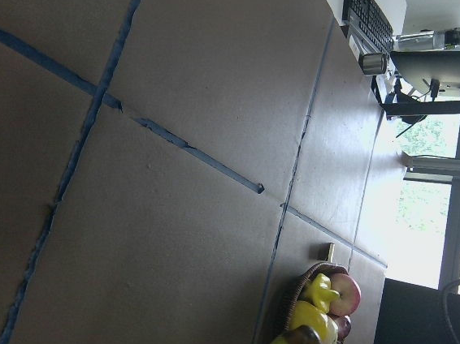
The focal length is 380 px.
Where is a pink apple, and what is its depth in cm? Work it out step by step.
Pixel: (344, 284)
Edge pixels: (344, 315), (345, 274)
Apparent size = √((345 − 344)² + (315 − 274)²) = 41 px
Actual size ≈ 7.9 cm
Distance from the camera = focal length × actual size / apparent size = 380 × 7.9 / 41 = 73.2 cm
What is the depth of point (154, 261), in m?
0.42
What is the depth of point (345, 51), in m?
0.82
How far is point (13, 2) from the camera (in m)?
0.28
